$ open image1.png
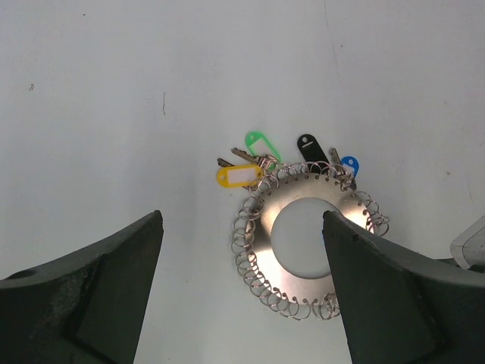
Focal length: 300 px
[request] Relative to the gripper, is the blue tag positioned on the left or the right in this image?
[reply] right
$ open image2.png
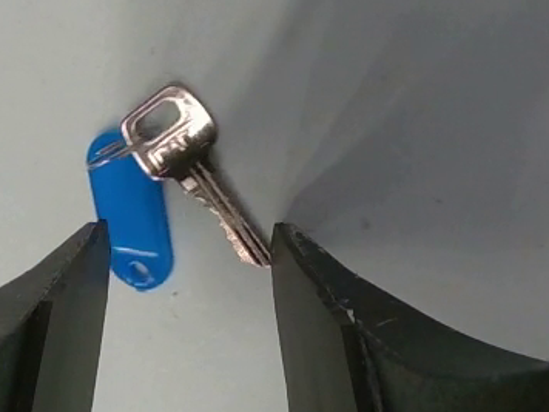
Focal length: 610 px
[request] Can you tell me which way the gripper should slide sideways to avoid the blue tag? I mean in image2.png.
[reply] right
